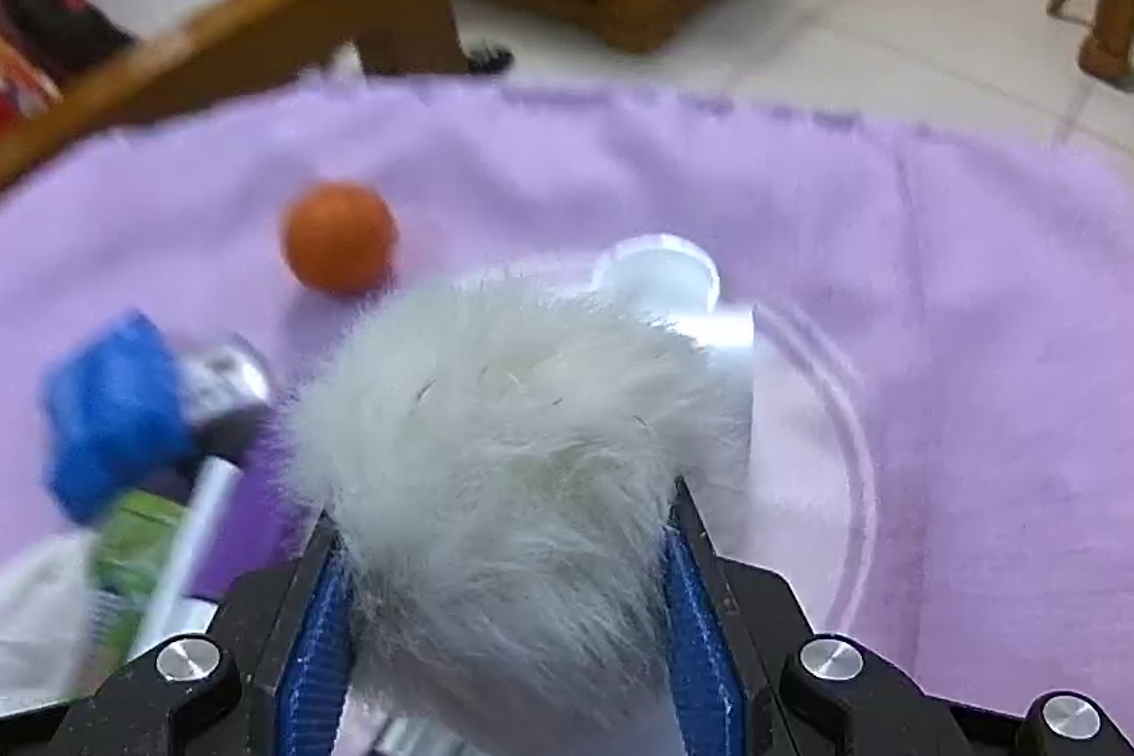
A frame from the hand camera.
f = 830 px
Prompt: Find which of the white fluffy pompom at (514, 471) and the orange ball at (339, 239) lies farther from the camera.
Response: The orange ball is the more distant one.

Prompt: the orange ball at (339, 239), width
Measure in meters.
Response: The orange ball at (339, 239): about 0.039 meters.

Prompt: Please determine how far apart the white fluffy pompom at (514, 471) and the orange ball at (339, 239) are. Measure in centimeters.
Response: ~16.7 centimeters

